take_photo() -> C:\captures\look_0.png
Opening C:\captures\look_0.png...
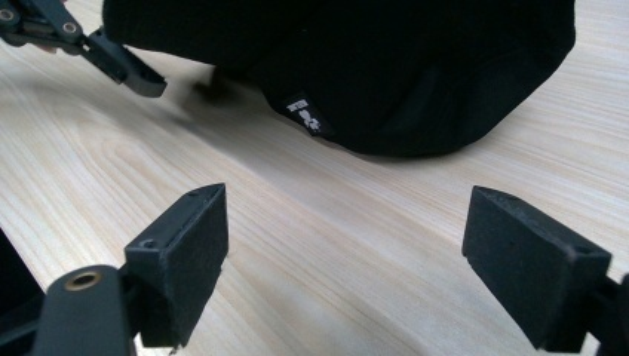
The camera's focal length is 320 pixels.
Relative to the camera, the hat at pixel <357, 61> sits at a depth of 15.5 centimetres.
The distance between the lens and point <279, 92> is 18.5 centimetres.
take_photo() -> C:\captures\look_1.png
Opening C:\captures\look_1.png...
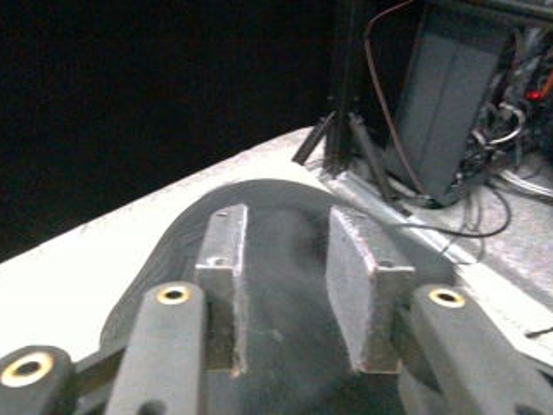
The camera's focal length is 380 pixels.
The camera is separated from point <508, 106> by 144.9 centimetres.
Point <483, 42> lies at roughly 107.6 centimetres from the camera.
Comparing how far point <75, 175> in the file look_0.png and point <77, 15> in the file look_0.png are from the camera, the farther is point <77, 15> in the file look_0.png.
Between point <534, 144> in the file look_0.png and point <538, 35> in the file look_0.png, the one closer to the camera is point <538, 35> in the file look_0.png.
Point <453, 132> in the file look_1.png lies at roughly 126.5 centimetres from the camera.
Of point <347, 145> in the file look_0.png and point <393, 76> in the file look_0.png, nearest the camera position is point <393, 76> in the file look_0.png.
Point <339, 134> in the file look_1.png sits 139.1 centimetres from the camera.
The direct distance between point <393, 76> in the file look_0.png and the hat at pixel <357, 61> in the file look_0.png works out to 1.9 centimetres.
